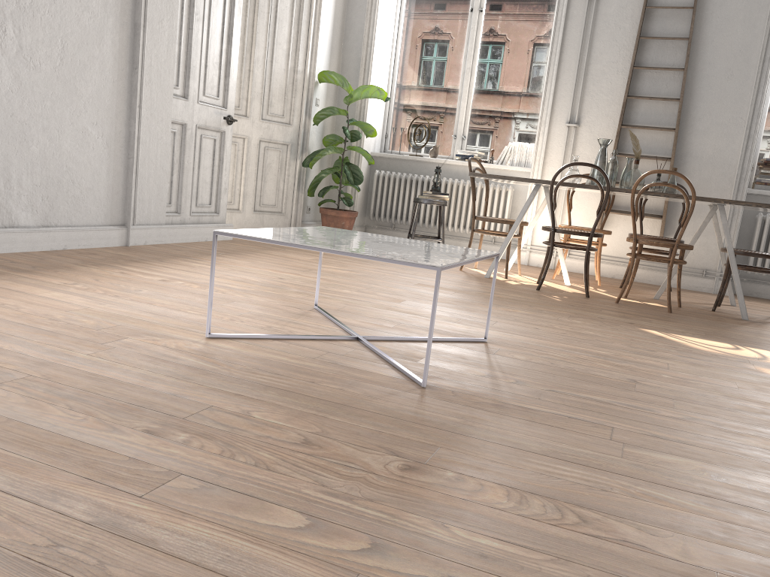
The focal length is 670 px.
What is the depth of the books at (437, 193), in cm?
658.3
